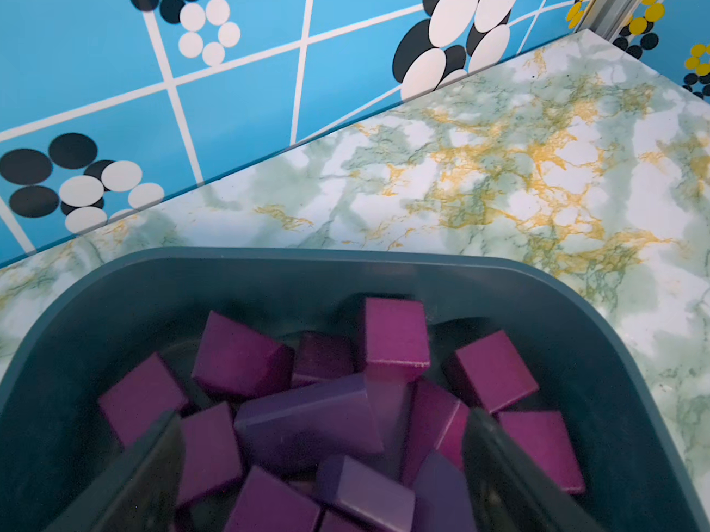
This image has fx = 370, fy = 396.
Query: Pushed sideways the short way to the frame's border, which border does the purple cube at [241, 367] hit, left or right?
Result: left
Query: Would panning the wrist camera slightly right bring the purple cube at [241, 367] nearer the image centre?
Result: no
